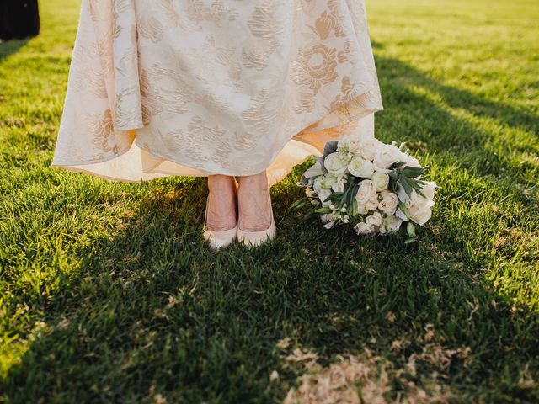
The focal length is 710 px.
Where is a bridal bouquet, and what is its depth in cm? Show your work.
Position in the image: (368, 188)
Edge pixels: (301, 178), (432, 199)
Size in pixels = sqrt((432 - 301)^2 + (199 - 178)^2) = 133 px
True size: about 27.7 cm
Depth = focal length * true size / size in pixels = 710 * 27.7 / 133 = 147.9 cm
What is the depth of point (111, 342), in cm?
125.7
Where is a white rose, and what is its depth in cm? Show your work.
Position in the image: (419, 209)
Edge pixels: (413, 190), (424, 224)
Size in pixels = sqrt((424 - 413)^2 + (224 - 190)^2) = 36 px
True size: about 7.3 cm
Depth = focal length * true size / size in pixels = 710 * 7.3 / 36 = 144.0 cm
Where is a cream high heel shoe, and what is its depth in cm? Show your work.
Position in the image: (259, 234)
Edge pixels: (243, 243), (274, 220)
Size in pixels = sqrt((274 - 243)^2 + (243 - 220)^2) = 39 px
True size: about 8.3 cm
Depth = focal length * true size / size in pixels = 710 * 8.3 / 39 = 151.1 cm
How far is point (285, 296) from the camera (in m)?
1.349
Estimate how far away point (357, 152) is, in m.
1.494
